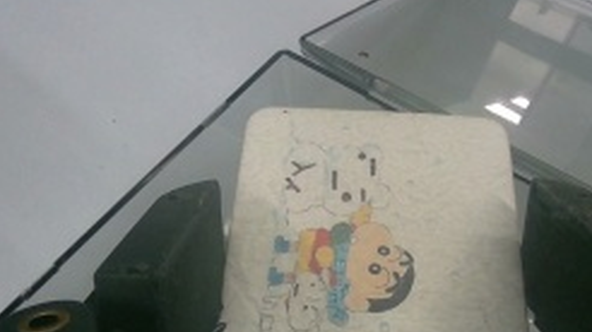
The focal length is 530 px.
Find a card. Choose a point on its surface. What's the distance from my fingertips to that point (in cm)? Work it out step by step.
Where the fingertips would meet: at (377, 253), depth ≈ 11.2 cm
Card: at (374, 289), depth ≈ 8.7 cm
Forward = object depth - fingertip depth = 8.7 - 11.2 = -2.5 cm
Right of the fingertips ≈ -0.2 cm
Down from the fingertips ≈ 0.5 cm
Distance = √(forward² + right² + down²) = √((-2.5)² + (-0.2)² + 0.5²) = 2.6 cm
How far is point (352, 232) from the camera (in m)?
0.090
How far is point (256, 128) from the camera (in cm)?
9.9
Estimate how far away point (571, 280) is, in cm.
8.1
